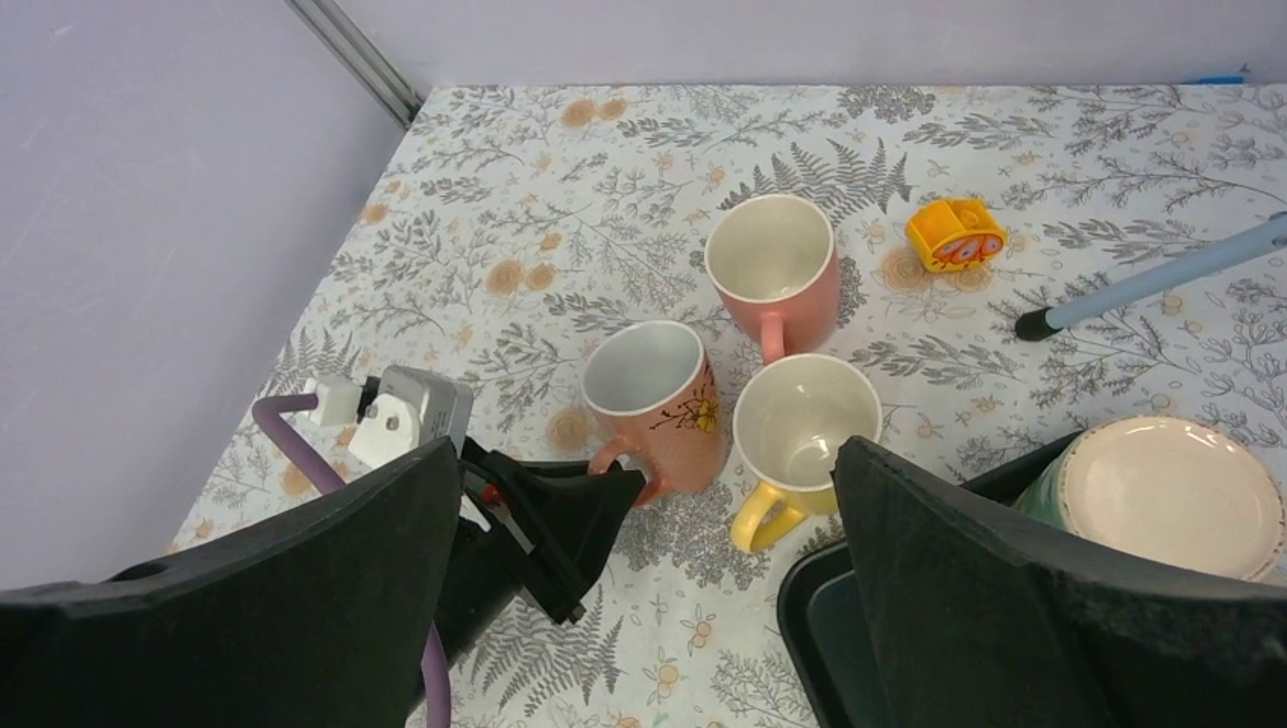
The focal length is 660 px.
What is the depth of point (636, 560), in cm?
46.6
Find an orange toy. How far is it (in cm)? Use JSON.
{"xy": [953, 231], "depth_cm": 43.0}
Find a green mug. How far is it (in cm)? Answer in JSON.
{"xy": [1155, 489], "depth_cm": 25.8}
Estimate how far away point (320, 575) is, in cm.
8.6
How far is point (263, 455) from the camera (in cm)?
64.2
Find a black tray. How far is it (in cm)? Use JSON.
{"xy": [820, 599], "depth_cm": 41.2}
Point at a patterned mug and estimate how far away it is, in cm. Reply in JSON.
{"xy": [654, 436], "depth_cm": 39.1}
